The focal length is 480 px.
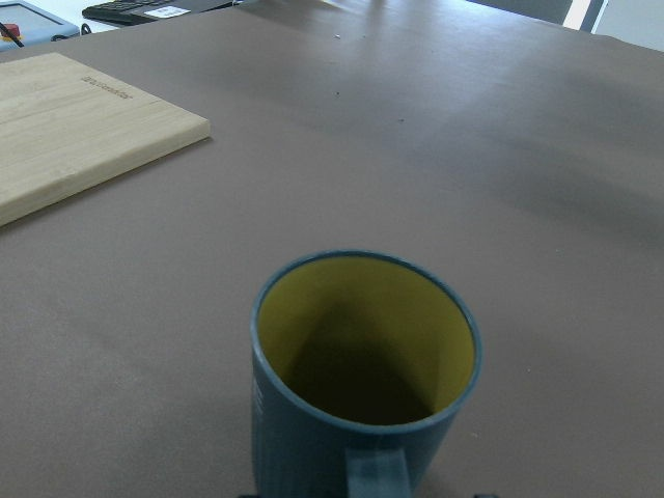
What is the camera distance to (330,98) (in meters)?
0.585

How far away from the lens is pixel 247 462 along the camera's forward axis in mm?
224

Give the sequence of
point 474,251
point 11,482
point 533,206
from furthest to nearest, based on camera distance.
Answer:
point 533,206 > point 474,251 > point 11,482

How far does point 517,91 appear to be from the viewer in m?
0.691

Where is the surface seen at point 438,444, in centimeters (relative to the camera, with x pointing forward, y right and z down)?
(16.1, 3.5, 6.4)

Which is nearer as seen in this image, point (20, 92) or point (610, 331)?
point (610, 331)

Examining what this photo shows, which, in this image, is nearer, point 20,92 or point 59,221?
point 59,221

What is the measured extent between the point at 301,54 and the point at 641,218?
48.7 cm

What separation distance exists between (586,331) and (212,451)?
0.249m

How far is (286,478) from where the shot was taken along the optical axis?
0.549 ft

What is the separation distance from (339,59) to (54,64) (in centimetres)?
37.0

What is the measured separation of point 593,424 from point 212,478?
0.668 feet

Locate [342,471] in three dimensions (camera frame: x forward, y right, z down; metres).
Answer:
(0.150, 0.003, 0.068)

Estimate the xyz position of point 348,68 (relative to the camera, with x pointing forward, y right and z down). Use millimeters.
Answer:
(675, 22, -256)

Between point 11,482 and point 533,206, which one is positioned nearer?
point 11,482

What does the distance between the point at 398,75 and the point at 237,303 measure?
0.498 meters

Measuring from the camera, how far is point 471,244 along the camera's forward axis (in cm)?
38.4

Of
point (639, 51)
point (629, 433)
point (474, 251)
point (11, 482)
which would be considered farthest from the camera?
point (639, 51)

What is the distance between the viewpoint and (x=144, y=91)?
1.611ft

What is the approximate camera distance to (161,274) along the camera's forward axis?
0.314m

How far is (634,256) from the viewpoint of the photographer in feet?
1.306

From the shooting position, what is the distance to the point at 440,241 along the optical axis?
381mm

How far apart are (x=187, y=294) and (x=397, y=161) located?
263 mm
